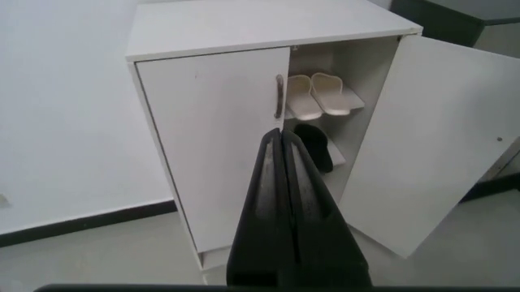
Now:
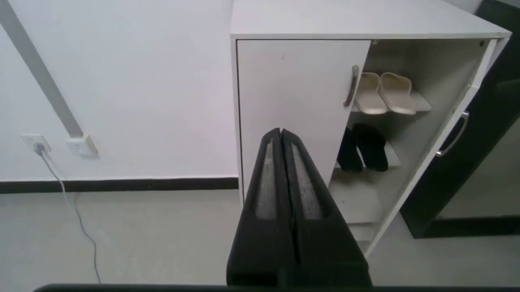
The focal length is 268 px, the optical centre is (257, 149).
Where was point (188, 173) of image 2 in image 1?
[128, 203]
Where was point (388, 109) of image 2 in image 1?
[323, 112]
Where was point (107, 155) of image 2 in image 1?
[22, 200]
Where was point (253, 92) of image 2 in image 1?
[169, 116]
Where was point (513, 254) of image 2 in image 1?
[453, 224]
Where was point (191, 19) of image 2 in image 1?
[92, 35]
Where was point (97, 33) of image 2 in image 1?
out of view
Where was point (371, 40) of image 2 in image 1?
[290, 47]
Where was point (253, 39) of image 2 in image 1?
[154, 59]
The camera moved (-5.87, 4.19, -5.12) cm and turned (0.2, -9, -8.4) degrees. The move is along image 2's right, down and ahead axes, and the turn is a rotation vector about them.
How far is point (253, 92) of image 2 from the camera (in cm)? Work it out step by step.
Match in image 1: (169, 116)
Lens distortion: small
With the camera's turn undone = (169, 116) rotated by (-0.2, 9, 8.4) degrees = (219, 109)
Disparity in x = 219 - 253 = -34 px
Pixels from centre = 219 - 257 = -38 px
Depth = (focal length * move right - pixels from centre * move ahead) / disparity = (268 * (-5.87) - (-38) * (-5.12)) / (-34) = (-1573.16 - 194.56) / (-34) = -1767.72 / (-34) = 52.0 cm
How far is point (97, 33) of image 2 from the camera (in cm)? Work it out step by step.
Match in image 1: out of view, so can't triangulate
Depth: about 70.6 cm
